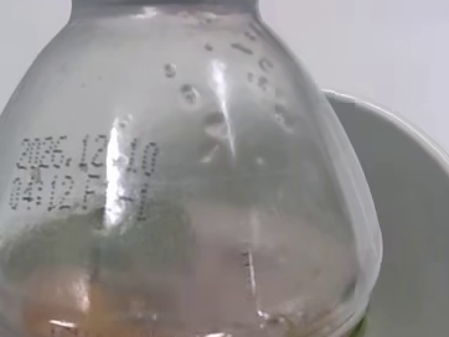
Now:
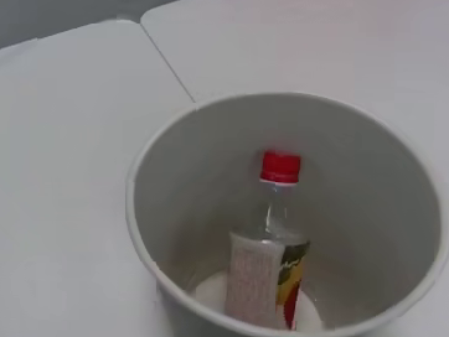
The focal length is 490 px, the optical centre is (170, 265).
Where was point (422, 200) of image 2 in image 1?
[446, 210]
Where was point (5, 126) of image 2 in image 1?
out of view
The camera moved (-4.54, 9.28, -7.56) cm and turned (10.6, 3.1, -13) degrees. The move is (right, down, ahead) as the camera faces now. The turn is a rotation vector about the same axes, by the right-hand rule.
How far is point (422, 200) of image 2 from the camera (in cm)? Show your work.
Match in image 1: (446, 210)
Lens distortion: small
Without the rotation = (446, 210) rotated by (-10.6, -3.1, 13) degrees = (409, 360)
Parallax in y = 360 − 200 = 160 px
Pixels from centre = 360 − 265 = 95 px
Depth = (focal length × move down − pixels from centre × move ahead) / parallax = (490 × 9.28 − 95 × (-7.56)) / 160 = (4547.2 − (-718.2)) / 160 = 5265.4 / 160 = 32.9 cm
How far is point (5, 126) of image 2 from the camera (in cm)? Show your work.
Match in image 1: out of view, so can't triangulate
Depth by eye ≈ 68.4 cm
